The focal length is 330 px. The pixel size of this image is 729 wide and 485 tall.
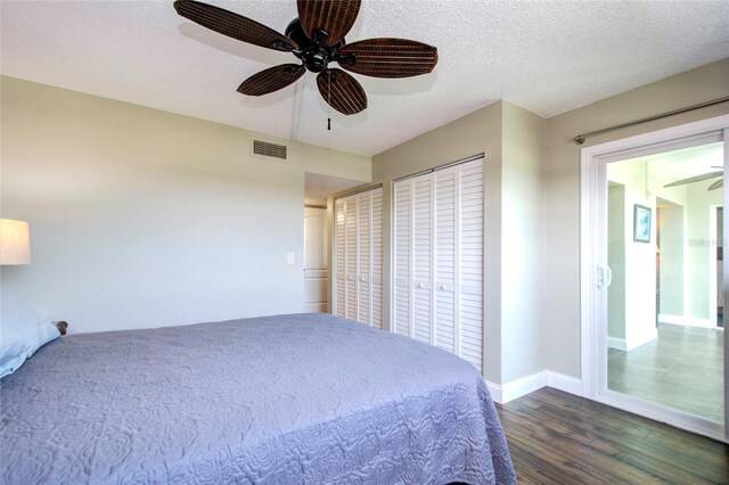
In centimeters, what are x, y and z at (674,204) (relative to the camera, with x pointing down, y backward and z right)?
(-29, -244, 232)

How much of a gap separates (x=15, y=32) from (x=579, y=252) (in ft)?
13.6

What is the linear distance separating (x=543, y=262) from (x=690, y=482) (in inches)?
66.0

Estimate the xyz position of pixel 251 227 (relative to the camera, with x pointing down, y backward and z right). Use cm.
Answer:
(-15, -323, -112)

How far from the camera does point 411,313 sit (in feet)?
11.7

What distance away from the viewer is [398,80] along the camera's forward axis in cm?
235

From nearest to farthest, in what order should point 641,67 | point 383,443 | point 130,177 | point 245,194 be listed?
point 383,443 → point 641,67 → point 130,177 → point 245,194

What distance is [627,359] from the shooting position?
270 centimetres

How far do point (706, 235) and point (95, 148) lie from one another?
4.55 meters

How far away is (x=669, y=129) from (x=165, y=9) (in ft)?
10.7

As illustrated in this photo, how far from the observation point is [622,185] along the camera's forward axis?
269 cm

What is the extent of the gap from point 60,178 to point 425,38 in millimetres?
2773

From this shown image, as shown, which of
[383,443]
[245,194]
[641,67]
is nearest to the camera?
[383,443]

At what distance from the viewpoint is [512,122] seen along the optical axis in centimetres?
273

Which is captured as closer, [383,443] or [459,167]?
[383,443]

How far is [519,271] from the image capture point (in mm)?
2775

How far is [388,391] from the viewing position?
1.16 metres

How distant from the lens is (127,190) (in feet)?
8.77

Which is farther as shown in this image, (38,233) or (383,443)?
(38,233)

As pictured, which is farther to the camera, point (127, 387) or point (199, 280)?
point (199, 280)

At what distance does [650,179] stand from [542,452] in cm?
221

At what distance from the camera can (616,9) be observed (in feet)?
5.45

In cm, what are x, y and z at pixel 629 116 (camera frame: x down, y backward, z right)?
(-96, -249, 202)
